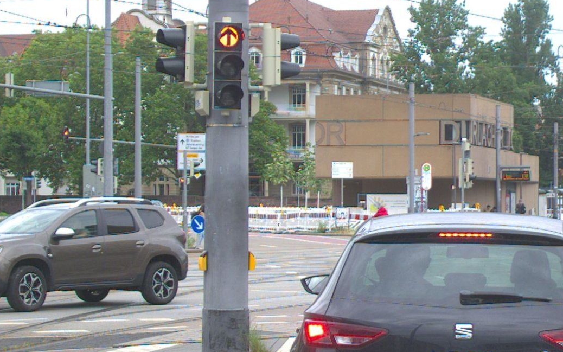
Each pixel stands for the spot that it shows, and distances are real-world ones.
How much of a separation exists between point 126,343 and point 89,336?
1.49 meters

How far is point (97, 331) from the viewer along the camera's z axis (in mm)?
22455

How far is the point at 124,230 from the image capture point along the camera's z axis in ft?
94.4

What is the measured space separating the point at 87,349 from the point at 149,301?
366 inches

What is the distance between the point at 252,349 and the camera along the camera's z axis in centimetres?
1748

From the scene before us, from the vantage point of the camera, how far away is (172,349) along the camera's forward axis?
62.8 ft

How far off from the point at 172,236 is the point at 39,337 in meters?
8.01

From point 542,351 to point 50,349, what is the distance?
11.8 m

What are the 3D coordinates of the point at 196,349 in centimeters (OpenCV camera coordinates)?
(-87, 176, 1908)

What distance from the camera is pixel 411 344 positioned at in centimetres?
846

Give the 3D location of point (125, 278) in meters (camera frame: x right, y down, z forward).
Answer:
(-2.39, 1.55, 28.45)

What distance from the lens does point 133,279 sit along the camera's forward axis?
2864 centimetres

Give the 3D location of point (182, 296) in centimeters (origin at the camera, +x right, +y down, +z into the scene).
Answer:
(-158, 192, 2964)

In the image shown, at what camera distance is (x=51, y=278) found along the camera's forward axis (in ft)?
89.8

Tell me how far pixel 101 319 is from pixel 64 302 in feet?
9.99

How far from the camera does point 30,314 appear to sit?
1022 inches

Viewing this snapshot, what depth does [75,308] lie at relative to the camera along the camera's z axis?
89.3ft
